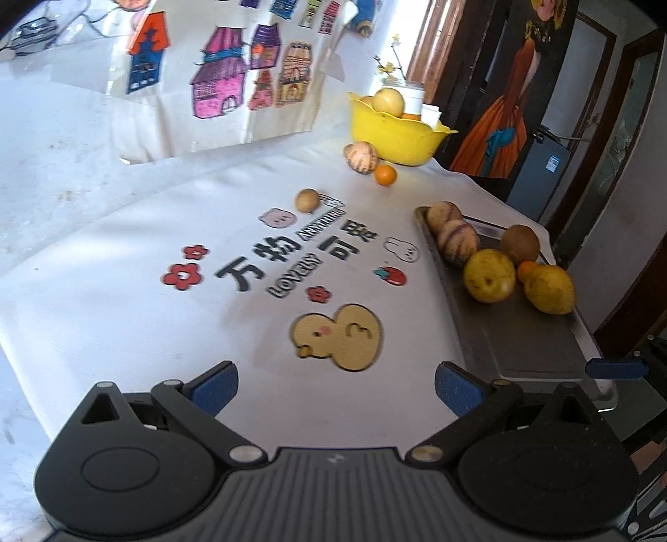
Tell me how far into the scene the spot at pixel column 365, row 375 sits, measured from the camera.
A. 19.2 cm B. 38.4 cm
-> A
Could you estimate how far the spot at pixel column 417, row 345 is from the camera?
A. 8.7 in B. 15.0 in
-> A
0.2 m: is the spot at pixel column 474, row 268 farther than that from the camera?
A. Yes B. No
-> A
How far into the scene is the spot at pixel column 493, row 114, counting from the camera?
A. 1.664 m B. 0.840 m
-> B
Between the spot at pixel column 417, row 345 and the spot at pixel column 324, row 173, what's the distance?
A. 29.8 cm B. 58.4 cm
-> A
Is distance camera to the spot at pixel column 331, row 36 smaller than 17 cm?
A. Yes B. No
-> B
